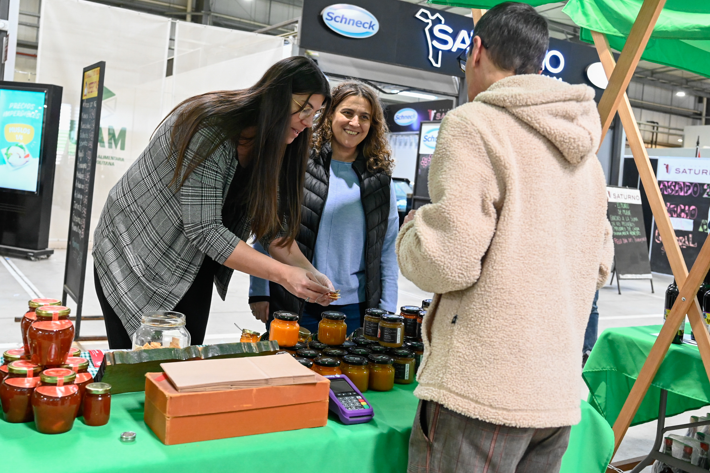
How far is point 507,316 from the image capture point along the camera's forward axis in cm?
110

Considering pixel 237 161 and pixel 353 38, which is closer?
pixel 237 161

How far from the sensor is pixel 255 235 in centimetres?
203

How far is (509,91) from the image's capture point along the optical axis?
110cm

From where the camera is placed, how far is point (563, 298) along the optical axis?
1150 mm

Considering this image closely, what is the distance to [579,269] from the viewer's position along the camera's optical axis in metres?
1.19

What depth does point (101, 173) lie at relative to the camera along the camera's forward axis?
7.84 m

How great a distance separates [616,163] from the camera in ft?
30.8

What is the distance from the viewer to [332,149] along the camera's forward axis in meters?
2.58

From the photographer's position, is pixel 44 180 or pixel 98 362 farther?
pixel 44 180

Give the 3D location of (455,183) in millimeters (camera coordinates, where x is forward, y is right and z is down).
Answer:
(1076, 179, -95)

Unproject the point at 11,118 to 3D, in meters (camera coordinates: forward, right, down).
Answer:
(6.92, -3.96, -1.36)

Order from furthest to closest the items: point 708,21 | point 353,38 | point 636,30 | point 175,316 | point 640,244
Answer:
point 640,244
point 353,38
point 708,21
point 636,30
point 175,316

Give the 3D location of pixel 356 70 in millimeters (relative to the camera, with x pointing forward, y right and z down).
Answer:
(6426, 13, -1766)

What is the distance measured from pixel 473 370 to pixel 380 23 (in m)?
5.71

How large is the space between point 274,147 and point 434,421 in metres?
0.93

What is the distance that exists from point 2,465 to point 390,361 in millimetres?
942

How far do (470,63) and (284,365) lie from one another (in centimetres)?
77

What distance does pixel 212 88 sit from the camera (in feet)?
26.1

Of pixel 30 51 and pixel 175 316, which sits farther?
pixel 30 51

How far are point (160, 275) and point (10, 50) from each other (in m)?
6.83

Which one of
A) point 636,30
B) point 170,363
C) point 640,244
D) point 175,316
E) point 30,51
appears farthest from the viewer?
point 30,51

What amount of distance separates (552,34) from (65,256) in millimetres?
12823
